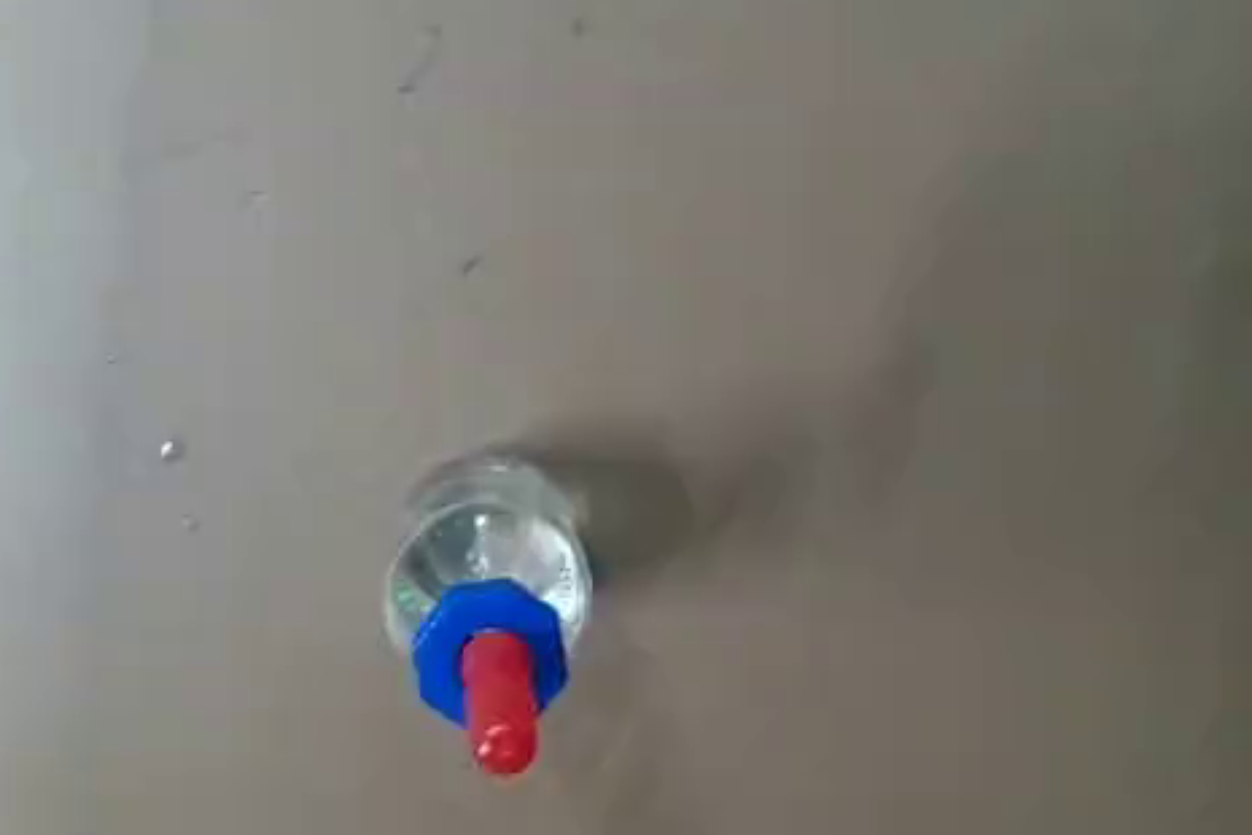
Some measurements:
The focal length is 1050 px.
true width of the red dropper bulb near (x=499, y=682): 14 mm
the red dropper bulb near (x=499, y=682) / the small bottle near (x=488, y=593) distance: 25 mm
